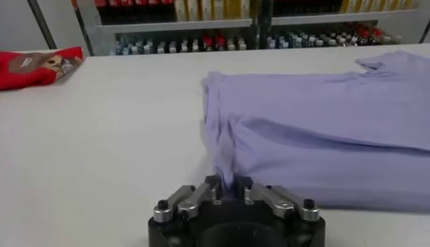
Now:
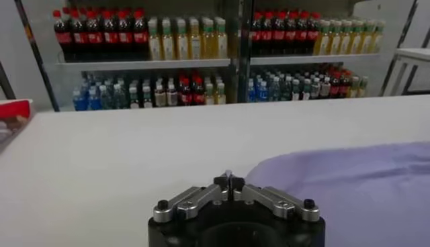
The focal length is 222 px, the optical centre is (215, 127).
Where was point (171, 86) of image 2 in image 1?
[195, 47]
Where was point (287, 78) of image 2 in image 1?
[311, 38]
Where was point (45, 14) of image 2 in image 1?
out of view
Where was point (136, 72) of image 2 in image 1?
[164, 34]
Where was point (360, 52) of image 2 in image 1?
[395, 8]
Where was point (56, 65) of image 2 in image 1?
[94, 27]
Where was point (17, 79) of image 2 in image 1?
[62, 44]
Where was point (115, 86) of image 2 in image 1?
[144, 47]
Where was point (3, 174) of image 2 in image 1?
[73, 90]
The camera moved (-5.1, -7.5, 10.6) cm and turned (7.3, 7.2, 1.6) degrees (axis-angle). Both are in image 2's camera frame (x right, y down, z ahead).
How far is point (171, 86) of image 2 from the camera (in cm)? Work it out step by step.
Match in image 1: (195, 47)
Lens distortion: small
Without the rotation = (195, 47) rotated by (-7.3, -7.2, -1.6) degrees = (166, 77)
Disparity in y = 77 - 86 = -9 px, too small to triangulate
Depth ≈ 126.8 cm
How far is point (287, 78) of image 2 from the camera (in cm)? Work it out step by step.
Match in image 1: (311, 38)
Lens distortion: small
Without the rotation = (311, 38) rotated by (-7.3, -7.2, -1.6) degrees = (274, 70)
Disparity in x = 274 - 287 = -13 px
Pixels from centre = 274 - 215 = 59 px
Depth = (focal length * move right - pixels from centre * move ahead) / disparity = (222 * (-5.1) - 59 * 10.6) / (-13) = (-1132.2 - 625.4) / (-13) = -1757.6 / (-13) = 135.2 cm
